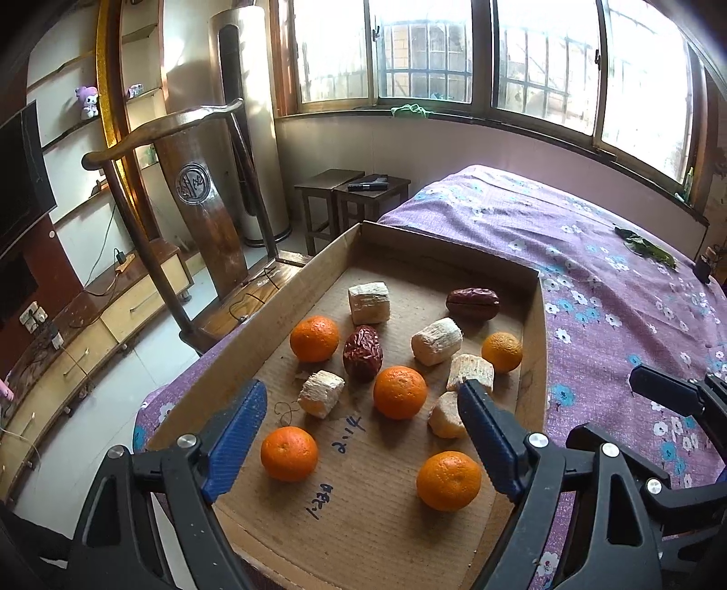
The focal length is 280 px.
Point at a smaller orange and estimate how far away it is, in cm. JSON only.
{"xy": [289, 451], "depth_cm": 13.3}
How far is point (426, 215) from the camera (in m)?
0.406
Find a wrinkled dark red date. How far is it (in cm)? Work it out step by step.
Location: (362, 349)
Endpoints: (362, 325), (362, 381)
Apparent size = 381 - 325 = 56 px
Real size: about 4.0 cm
Distance = focal length * real size / apparent size = 280 * 4.0 / 56 = 20.0 cm
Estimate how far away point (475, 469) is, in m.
0.120
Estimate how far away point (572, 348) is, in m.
0.219
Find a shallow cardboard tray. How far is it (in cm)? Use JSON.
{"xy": [375, 535], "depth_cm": 11.8}
